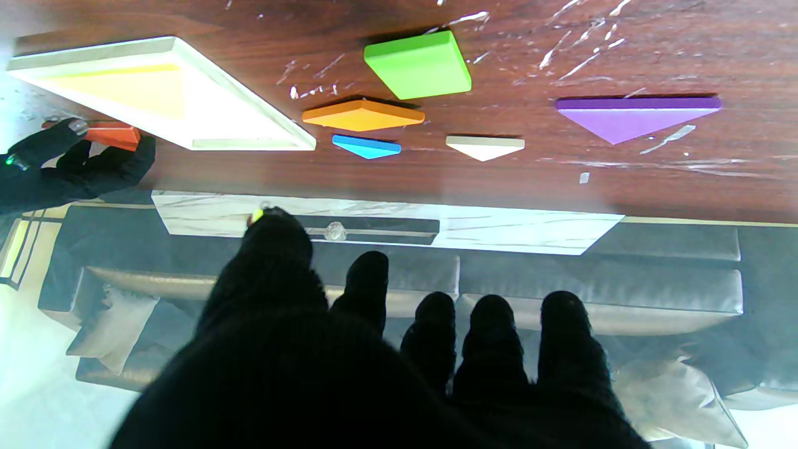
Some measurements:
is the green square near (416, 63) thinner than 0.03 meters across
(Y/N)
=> N
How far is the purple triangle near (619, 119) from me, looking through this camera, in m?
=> 0.232 meters
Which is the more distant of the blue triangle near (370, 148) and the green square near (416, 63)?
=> the blue triangle
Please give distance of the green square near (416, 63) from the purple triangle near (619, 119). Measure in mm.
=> 150 millimeters
